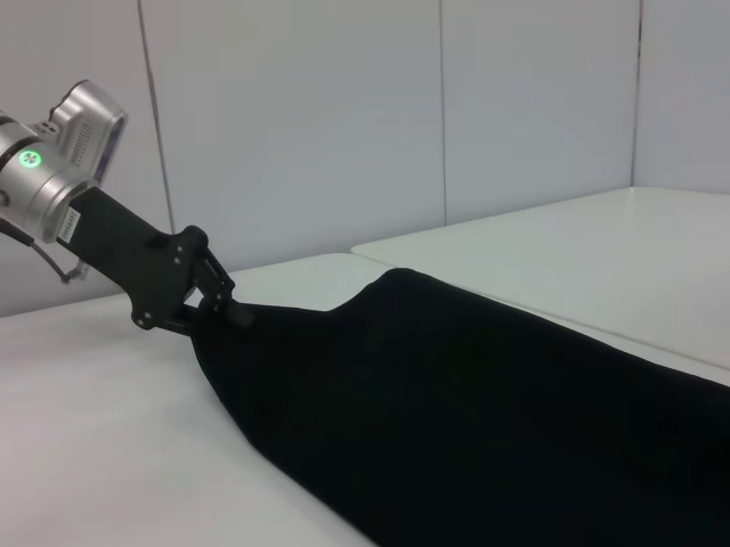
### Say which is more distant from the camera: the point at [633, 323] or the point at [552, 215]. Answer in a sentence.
Seen from the camera, of the point at [633, 323] and the point at [552, 215] the further one is the point at [552, 215].

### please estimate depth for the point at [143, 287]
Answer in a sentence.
From where the picture was taken, the point at [143, 287] is about 51.1 cm away.

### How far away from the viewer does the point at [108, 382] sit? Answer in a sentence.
Seen from the camera, the point at [108, 382] lies at a depth of 50.8 cm.

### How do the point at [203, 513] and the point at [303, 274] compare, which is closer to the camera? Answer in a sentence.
The nearer to the camera, of the point at [203, 513] and the point at [303, 274], is the point at [203, 513].

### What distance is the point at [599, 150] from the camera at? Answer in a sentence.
The camera is separated from the point at [599, 150] by 111.3 cm.

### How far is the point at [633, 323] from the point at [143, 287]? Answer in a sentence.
In the real scene, the point at [633, 323] and the point at [143, 287] are separated by 38.4 cm, point to point.

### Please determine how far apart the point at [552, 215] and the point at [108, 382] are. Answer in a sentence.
The estimated distance from the point at [108, 382] to the point at [552, 215] is 69.4 cm.

